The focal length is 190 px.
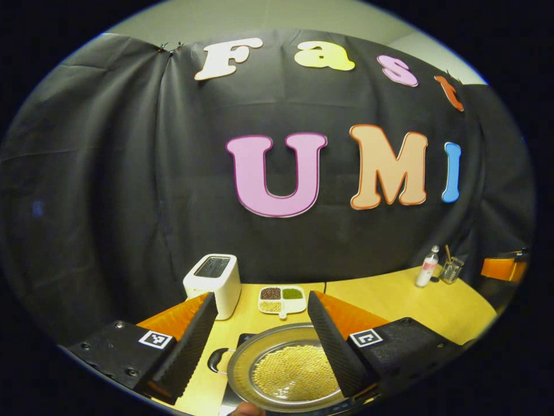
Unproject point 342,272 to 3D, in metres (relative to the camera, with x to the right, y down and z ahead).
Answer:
(0.250, 0.272, 0.626)

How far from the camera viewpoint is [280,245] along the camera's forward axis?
609 mm

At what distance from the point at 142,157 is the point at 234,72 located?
1.602 ft

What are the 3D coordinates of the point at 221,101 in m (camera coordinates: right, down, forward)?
(-0.179, -0.414, 0.511)

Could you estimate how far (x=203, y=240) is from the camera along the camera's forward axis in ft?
2.02

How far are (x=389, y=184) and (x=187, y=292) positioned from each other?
0.71m

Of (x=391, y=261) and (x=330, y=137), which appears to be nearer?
(x=330, y=137)

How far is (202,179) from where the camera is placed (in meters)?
0.57

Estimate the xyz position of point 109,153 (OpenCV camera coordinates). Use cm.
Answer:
(-53.3, -20.4, 38.6)

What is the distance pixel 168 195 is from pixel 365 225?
706 millimetres

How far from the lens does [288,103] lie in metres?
0.50

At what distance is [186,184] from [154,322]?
0.58 meters

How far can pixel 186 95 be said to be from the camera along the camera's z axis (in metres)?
0.51

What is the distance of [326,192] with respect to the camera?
1.831 feet

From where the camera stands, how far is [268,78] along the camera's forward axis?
19.07 inches

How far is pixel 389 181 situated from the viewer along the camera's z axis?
1.730 ft

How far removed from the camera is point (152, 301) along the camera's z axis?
51.0cm

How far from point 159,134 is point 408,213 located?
0.99 meters

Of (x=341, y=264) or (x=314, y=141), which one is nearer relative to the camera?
(x=314, y=141)

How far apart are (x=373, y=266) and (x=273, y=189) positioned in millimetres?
509
